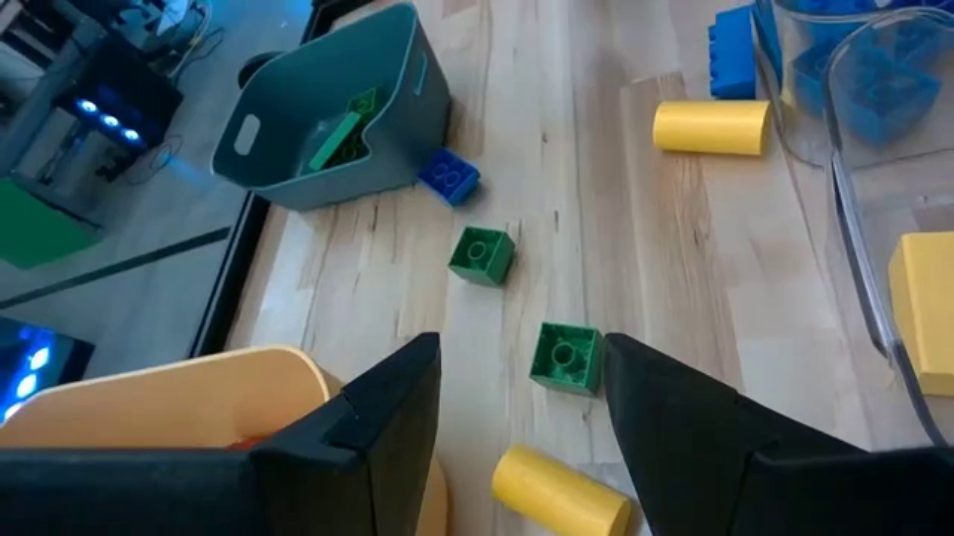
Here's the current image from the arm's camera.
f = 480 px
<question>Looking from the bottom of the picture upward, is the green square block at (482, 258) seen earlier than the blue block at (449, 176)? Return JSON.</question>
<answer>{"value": "yes"}</answer>
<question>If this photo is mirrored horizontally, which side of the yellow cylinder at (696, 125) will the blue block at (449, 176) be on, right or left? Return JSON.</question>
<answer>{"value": "right"}</answer>
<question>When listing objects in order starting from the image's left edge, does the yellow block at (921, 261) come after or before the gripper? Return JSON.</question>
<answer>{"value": "after"}</answer>
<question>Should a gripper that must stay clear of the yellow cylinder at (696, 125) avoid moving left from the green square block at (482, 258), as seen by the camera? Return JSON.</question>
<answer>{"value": "no"}</answer>
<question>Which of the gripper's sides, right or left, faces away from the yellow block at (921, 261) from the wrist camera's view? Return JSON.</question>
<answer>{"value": "left"}</answer>
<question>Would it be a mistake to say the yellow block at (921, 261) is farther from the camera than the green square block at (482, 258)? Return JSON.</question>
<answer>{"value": "yes"}</answer>
